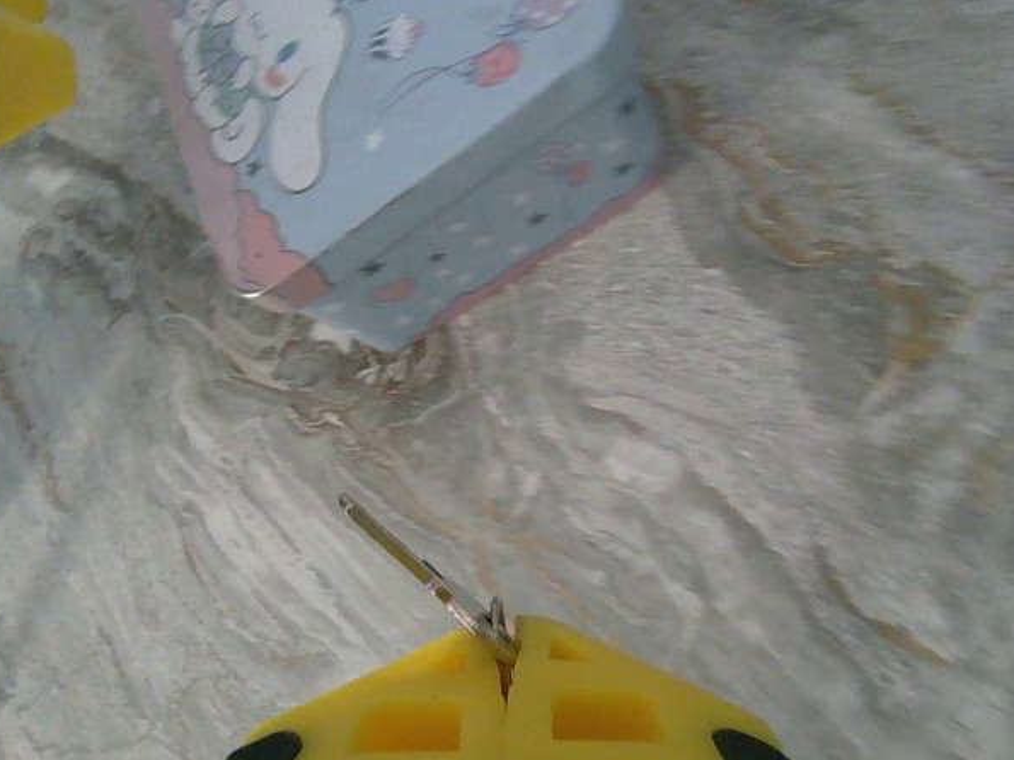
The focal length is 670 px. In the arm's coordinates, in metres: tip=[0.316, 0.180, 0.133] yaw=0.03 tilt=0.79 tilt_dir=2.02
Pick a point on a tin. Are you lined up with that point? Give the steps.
Tin: at (409, 133)
Going straight down, the gripper lands at: (654, 614)
Gap right in the image: about -0.039 m
Gap up in the image: about 0.120 m
Image right, in the arm's axes = (cos(yaw), sin(yaw)) = (cos(0.03), sin(0.03)) = (1.000, 0.030)
Image up, in the arm's axes = (-sin(yaw), cos(yaw)) = (-0.030, 1.000)
Move = gap right * image right + gap up * image up = -0.039 * (1.000, 0.030) + 0.120 * (-0.030, 1.000) = (-0.043, 0.119) m
Goal = tip + move = (0.316, 0.180) + (-0.043, 0.119) = (0.273, 0.299) m
Length of the move = sqrt((-0.043)^2 + 0.119^2) = 0.127 m
Lined up (within 0.02 m)? 0.127 >= 0.02, so no
